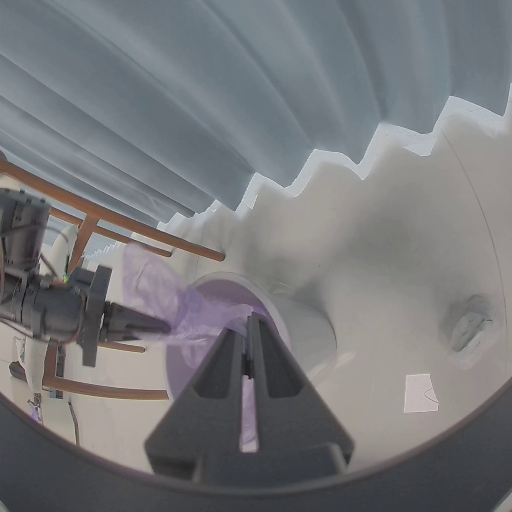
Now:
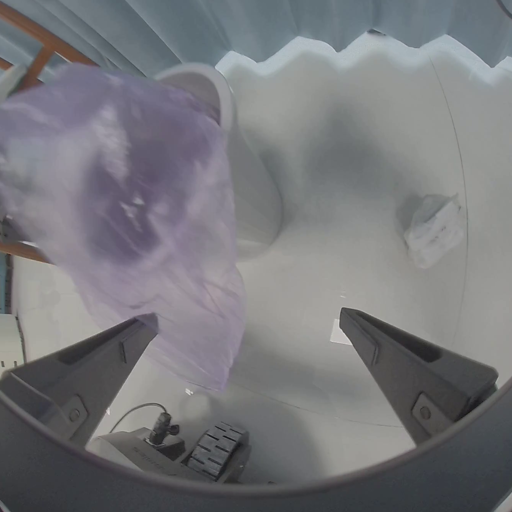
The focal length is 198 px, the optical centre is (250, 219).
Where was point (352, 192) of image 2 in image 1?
[395, 314]
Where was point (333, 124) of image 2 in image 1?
[367, 246]
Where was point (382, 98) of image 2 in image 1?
[407, 205]
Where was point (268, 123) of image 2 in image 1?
[306, 251]
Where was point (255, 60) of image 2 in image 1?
[280, 185]
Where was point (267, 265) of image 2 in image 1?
[328, 387]
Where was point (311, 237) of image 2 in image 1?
[364, 360]
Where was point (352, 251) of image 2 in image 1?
[401, 367]
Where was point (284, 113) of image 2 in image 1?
[319, 239]
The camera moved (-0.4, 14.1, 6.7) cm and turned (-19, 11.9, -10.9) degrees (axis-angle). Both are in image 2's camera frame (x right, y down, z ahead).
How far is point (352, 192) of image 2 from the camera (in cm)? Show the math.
In image 1: (395, 314)
Lens distortion: too large to triangulate
Depth by eye ≈ 29.7 cm
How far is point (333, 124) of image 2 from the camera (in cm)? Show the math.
In image 1: (367, 246)
Lens distortion: too large to triangulate
Depth by eye ≈ 33.2 cm
